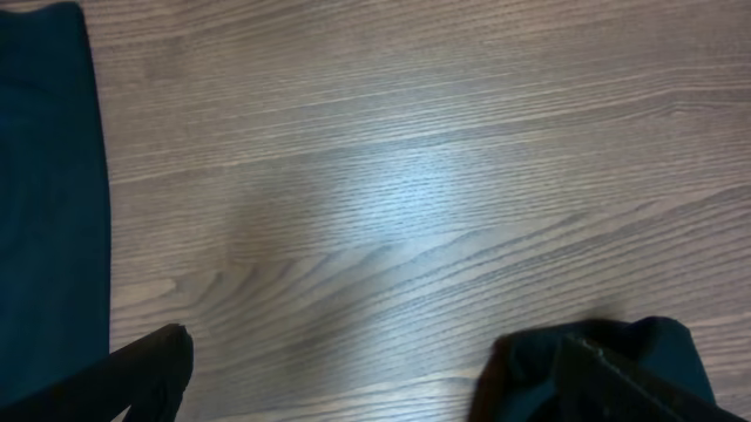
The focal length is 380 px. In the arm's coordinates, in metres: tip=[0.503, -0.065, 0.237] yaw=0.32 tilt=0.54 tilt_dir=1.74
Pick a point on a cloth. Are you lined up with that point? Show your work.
Cloth: pixel (53, 168)
Spot straight below the gripper: (350, 271)
Offset right in the picture ≈ -0.246 m
Offset up in the picture ≈ 0.082 m
Picture right, in the arm's axes = (cos(yaw), sin(yaw)) = (cos(0.32), sin(0.32)) = (0.949, 0.315)
Picture up, in the arm's axes = (-sin(yaw), cos(yaw)) = (-0.315, 0.949)
Move = offset right · picture right + offset up · picture up = -0.246 · (0.949, 0.315) + 0.082 · (-0.315, 0.949) = (-0.259, 0.000) m
Target = tip + move = (0.503, -0.065) + (-0.259, 0.000) = (0.244, -0.065) m
Length of the move = √((-0.259)² + 0.000²) = 0.259 m
Lined up (within 0.02 m)? 0.259 ≥ 0.02, so no
